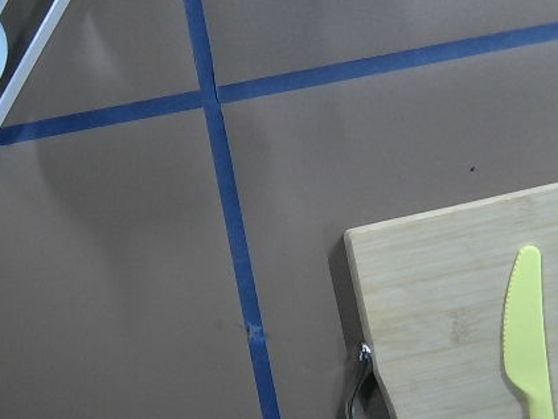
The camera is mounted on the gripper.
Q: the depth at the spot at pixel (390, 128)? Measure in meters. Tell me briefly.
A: The depth of the spot at pixel (390, 128) is 0.346 m.
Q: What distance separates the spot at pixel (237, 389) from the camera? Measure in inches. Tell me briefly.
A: The spot at pixel (237, 389) sits 13.3 in from the camera.
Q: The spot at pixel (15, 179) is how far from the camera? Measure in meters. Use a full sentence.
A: The estimated depth of the spot at pixel (15, 179) from the camera is 0.332 m.
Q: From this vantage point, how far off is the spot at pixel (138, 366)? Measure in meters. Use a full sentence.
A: The spot at pixel (138, 366) has a depth from the camera of 0.334 m.
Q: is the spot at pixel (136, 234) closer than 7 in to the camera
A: No
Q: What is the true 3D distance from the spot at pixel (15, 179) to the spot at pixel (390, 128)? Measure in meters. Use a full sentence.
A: The segment joining the spot at pixel (15, 179) and the spot at pixel (390, 128) has a length of 0.209 m.
